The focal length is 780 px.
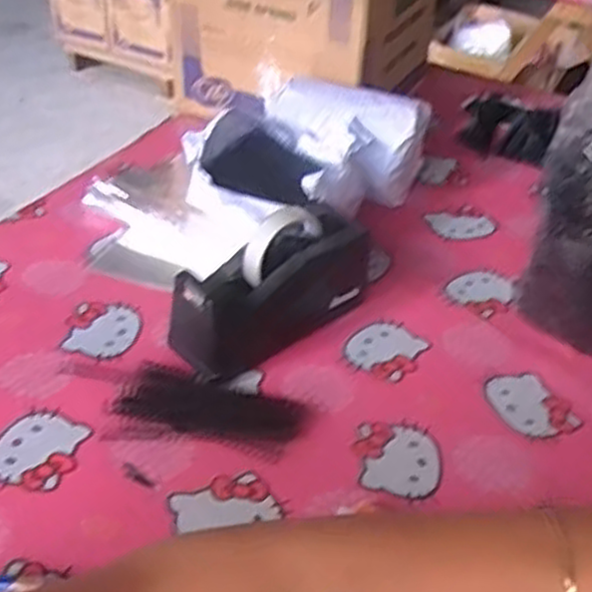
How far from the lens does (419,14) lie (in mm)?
1178

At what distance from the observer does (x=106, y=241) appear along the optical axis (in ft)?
2.968

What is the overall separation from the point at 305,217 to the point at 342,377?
16.2 cm

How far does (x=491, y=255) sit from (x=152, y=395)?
461 millimetres

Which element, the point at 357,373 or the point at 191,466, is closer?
the point at 191,466

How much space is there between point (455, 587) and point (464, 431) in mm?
392

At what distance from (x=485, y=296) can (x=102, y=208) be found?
0.460 meters

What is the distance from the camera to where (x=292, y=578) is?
0.308 meters

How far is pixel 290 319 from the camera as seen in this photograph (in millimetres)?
750

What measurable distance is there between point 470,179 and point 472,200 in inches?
2.38

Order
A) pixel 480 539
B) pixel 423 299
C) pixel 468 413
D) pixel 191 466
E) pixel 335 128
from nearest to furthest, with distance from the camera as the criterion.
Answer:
pixel 480 539, pixel 191 466, pixel 468 413, pixel 423 299, pixel 335 128

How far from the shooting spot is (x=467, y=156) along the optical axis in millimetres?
1150

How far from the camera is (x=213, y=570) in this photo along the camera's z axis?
309 mm

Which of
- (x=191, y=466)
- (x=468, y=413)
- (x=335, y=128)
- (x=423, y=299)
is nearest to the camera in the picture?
(x=191, y=466)

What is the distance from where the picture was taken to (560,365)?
2.532 feet

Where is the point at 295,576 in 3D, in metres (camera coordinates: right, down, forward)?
(0.000, 0.114, 0.308)

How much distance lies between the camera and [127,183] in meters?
1.099

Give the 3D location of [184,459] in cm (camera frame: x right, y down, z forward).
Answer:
(-9.3, 13.7, 64.4)

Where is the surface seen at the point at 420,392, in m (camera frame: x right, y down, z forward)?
(0.117, 0.091, 0.726)

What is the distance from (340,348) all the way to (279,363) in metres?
0.066

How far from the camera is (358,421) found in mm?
691

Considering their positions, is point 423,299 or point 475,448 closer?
point 475,448

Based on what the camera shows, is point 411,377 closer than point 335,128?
Yes
